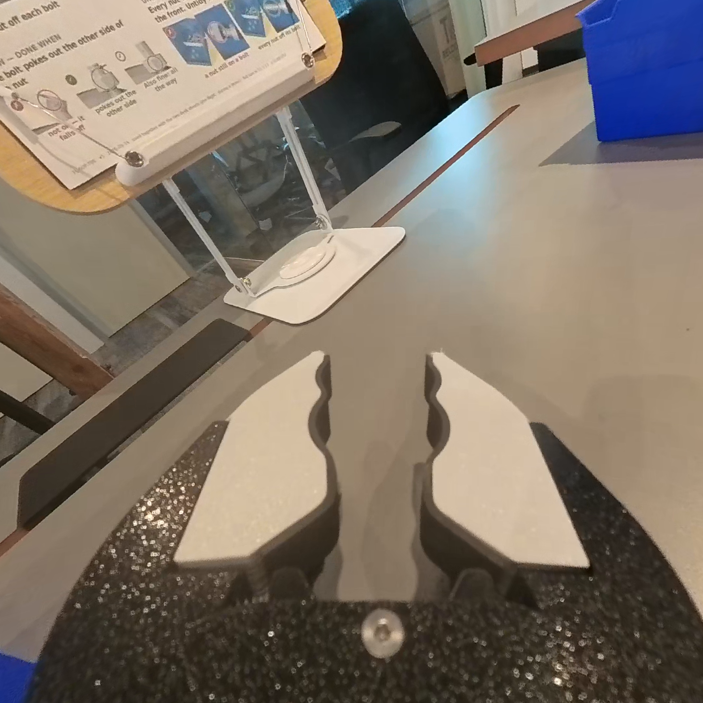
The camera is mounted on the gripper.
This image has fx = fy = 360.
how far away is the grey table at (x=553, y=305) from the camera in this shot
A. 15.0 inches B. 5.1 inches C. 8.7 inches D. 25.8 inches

C.

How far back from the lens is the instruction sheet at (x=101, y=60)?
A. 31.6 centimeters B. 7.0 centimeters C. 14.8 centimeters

A.

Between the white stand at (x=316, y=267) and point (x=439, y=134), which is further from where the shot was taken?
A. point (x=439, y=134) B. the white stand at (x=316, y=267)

A.

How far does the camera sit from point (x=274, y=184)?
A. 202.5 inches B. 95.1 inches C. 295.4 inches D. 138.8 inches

D.

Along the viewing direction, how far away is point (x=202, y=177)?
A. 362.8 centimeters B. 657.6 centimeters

A.

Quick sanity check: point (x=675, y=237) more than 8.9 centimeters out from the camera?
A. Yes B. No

A.

